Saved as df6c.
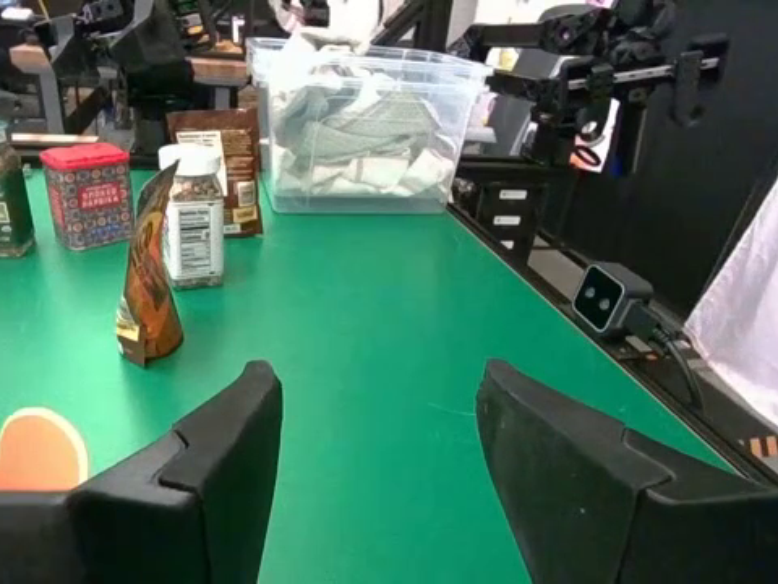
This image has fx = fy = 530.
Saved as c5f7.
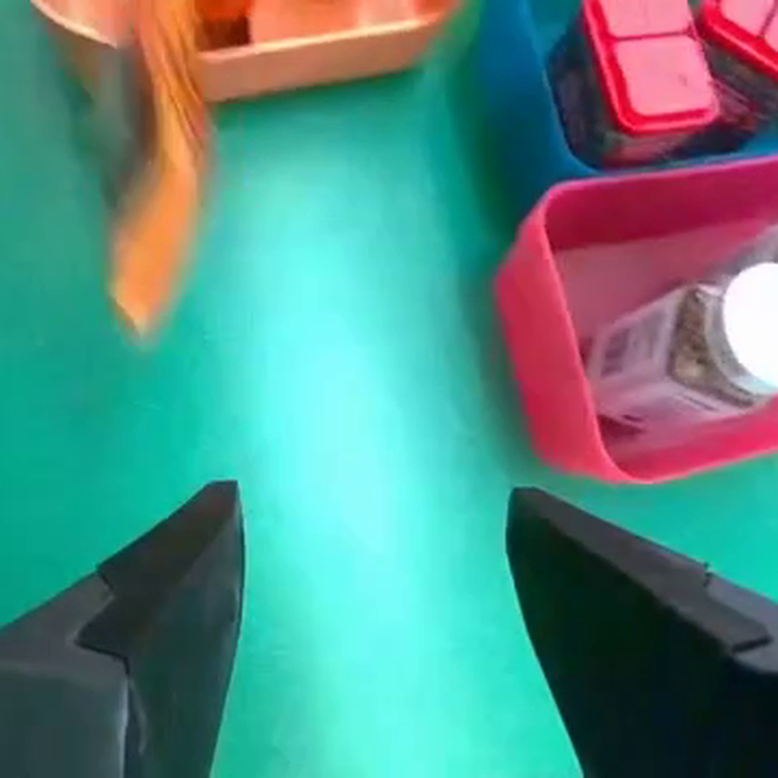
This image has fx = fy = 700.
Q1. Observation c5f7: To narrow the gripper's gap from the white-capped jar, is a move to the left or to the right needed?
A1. right

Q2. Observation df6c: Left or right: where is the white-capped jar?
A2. left

